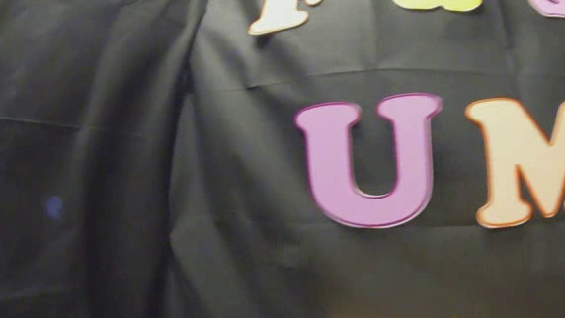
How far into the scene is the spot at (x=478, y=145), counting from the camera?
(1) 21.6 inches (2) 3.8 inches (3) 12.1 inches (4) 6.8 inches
1

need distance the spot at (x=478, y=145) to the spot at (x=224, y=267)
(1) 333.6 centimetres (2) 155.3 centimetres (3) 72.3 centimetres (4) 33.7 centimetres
3

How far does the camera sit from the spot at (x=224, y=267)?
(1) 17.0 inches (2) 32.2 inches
2

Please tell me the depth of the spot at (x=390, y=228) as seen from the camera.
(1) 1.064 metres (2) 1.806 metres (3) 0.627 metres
3

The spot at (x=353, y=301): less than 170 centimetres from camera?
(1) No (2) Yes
2

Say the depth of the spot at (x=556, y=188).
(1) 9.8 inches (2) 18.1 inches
2

